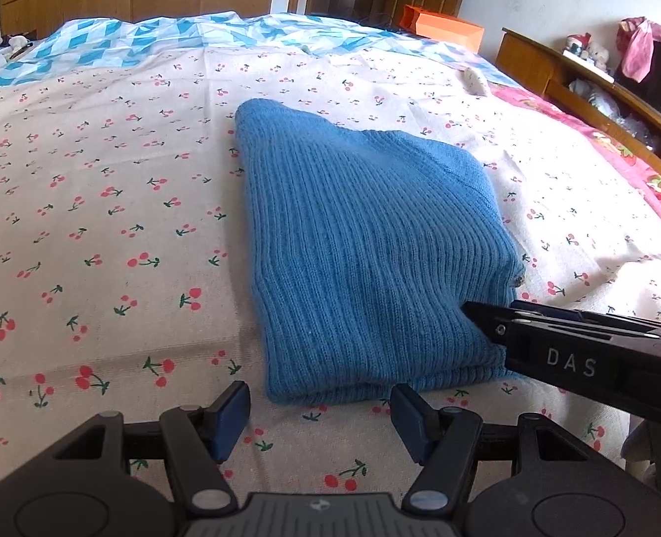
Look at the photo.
Input: Roughly how far is the cherry-print sheet at x=67, y=237 from the spot at pixel x=598, y=149 in the actual scene? Use cm. Format: JSON
Output: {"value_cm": 73.0}
Input: What's the camera depth reading for the cherry-print sheet at x=67, y=237? Use cm. Format: JSON
Output: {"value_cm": 19.6}
Input: Which is nearer to us in this shot, the spot at pixel x=397, y=59 or the folded blue sweater at x=365, y=268? Format: JSON
Output: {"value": "folded blue sweater at x=365, y=268"}
Input: Determine whether the spot at pixel x=85, y=452 or the spot at pixel x=388, y=5 is closer to the camera. Format: JSON
Output: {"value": "spot at pixel x=85, y=452"}
Input: Depth reading at the spot at pixel x=143, y=18? Use cm. Format: JSON
Output: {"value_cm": 154.1}
Input: distance camera the spot at pixel x=569, y=450
Use cm. Format: JSON
Output: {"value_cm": 6.8}
Input: How far away from the viewer does the spot at pixel x=598, y=149 sit? Use cm. Format: JSON
Output: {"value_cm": 49.8}
Input: I want to know how far the spot at pixel x=397, y=59 is from the spot at pixel x=143, y=18. Use cm. Format: JSON
Output: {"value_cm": 181.1}
